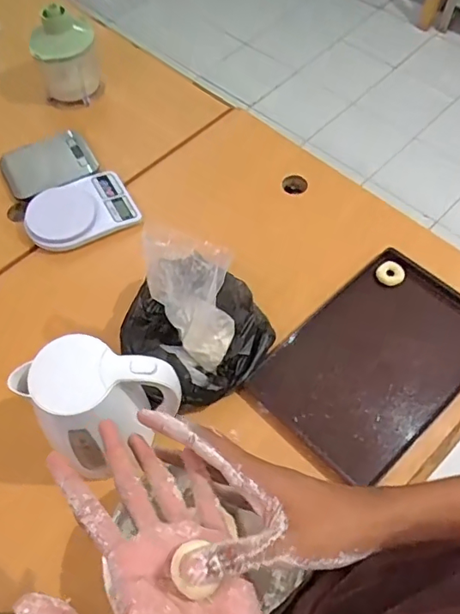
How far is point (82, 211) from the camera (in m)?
0.950
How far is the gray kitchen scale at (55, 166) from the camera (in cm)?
102.1
